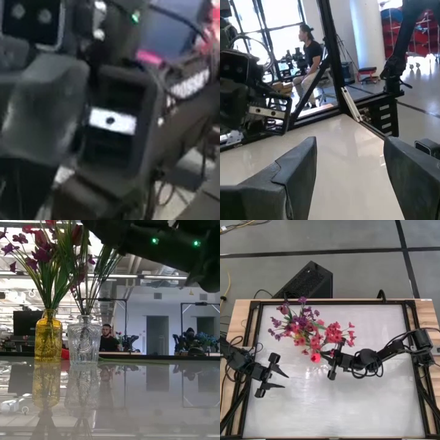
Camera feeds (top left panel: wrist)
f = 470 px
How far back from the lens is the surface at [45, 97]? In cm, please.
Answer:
Somewhere near 26.2 cm.
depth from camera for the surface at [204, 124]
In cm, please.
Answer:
The depth is 58.3 cm.
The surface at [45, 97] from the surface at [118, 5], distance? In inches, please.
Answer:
Straight line: 5.1 in.
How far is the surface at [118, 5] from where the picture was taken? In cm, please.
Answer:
Roughly 36.1 cm from the viewpoint.
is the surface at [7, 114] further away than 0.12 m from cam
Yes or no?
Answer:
yes
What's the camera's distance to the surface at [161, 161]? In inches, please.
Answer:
21.2 in, roughly.
